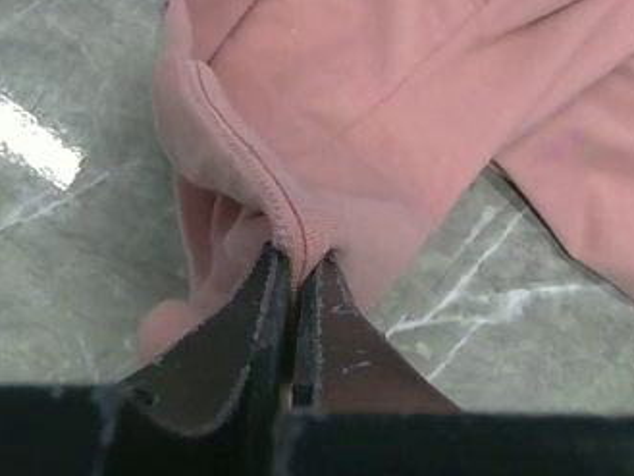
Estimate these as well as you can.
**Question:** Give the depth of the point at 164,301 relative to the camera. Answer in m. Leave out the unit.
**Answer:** 0.301

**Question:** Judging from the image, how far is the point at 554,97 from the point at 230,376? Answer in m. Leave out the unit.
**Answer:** 0.286

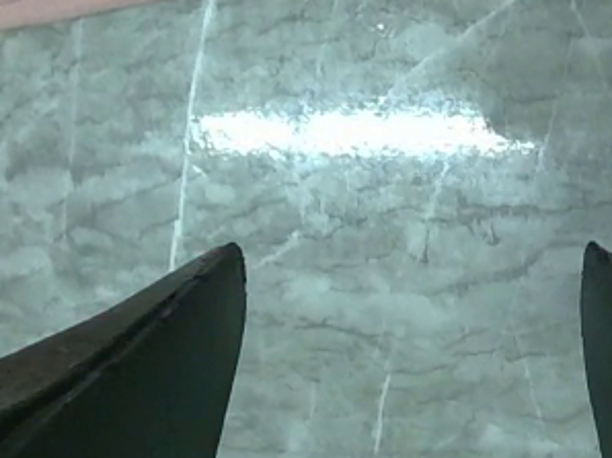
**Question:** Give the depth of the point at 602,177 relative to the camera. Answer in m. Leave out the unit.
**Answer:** 0.188

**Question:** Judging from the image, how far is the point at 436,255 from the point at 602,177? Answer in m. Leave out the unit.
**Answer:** 0.051

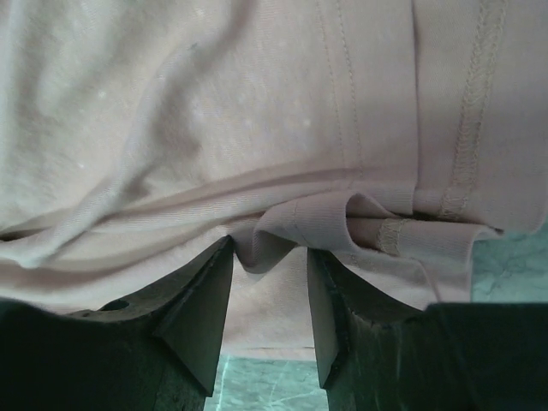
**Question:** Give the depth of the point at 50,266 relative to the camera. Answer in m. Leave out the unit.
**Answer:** 0.211

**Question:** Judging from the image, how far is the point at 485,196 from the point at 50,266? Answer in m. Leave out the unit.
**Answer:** 0.241

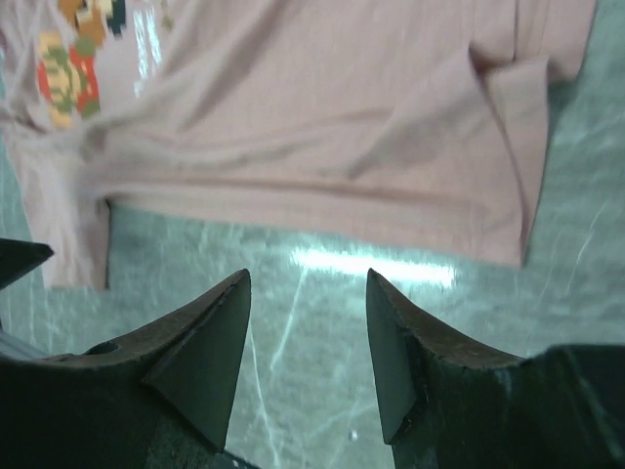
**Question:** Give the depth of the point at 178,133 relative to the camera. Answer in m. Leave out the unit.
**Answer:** 0.331

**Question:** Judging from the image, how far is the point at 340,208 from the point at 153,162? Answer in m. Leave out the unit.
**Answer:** 0.201

